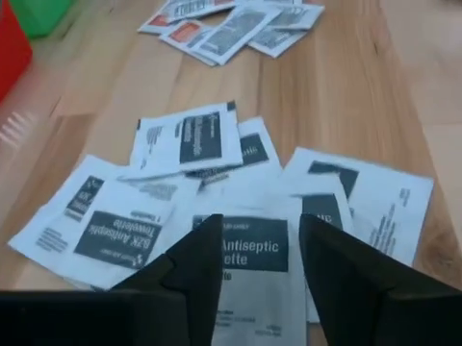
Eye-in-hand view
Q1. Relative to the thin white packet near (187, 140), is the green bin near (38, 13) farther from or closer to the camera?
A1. farther

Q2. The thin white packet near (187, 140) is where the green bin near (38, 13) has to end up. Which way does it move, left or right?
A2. right

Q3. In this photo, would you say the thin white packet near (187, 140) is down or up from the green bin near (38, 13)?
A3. down

